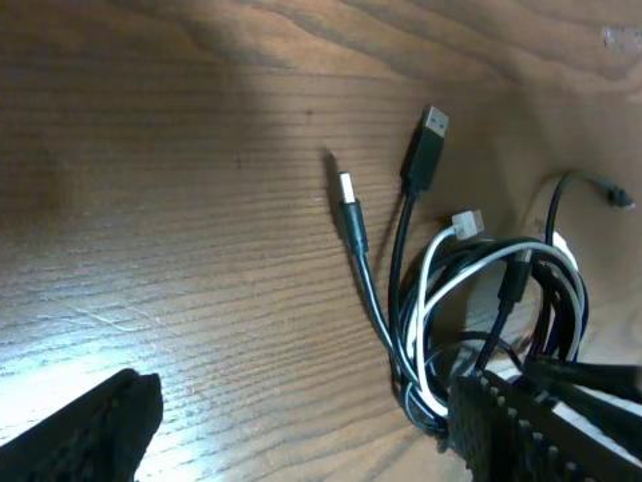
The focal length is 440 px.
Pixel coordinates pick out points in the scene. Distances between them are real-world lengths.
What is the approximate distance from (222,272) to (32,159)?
0.071 m

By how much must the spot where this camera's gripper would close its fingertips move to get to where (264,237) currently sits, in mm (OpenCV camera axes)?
(-19, -35, 78)

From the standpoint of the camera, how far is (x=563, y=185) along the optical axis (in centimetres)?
30.0

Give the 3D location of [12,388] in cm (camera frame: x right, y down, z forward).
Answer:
(-9.3, 4.5, 12.7)

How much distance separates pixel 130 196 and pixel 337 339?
4.30 inches

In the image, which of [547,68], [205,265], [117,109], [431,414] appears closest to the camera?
[117,109]

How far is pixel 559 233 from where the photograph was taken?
1.024 ft

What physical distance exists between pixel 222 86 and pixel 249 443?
0.464 ft

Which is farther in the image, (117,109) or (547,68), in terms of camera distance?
(547,68)

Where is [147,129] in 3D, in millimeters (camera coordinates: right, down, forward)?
(-58, -38, 144)

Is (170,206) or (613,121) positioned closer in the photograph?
(170,206)

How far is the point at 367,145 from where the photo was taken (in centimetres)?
20.0

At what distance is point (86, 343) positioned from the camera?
13.8cm

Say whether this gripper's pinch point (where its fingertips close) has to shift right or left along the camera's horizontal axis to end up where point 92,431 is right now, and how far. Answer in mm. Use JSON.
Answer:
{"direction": "left", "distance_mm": 36}

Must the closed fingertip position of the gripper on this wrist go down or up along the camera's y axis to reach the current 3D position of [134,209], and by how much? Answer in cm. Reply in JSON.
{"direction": "up", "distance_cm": 4.4}

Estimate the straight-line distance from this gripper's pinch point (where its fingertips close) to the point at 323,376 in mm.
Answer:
105

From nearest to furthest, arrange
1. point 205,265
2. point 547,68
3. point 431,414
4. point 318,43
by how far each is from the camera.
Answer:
point 205,265 < point 318,43 < point 431,414 < point 547,68

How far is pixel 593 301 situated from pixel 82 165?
374 millimetres

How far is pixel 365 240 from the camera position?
0.651 ft

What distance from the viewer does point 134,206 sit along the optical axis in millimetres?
143

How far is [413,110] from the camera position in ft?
0.709

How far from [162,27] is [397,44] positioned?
0.111 meters

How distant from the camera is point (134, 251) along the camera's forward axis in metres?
0.145

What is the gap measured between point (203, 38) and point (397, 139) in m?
0.101

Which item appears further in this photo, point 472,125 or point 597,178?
point 597,178

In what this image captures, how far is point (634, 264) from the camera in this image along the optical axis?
398mm

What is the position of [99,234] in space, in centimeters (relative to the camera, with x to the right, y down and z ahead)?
(-7.2, -0.2, 13.8)
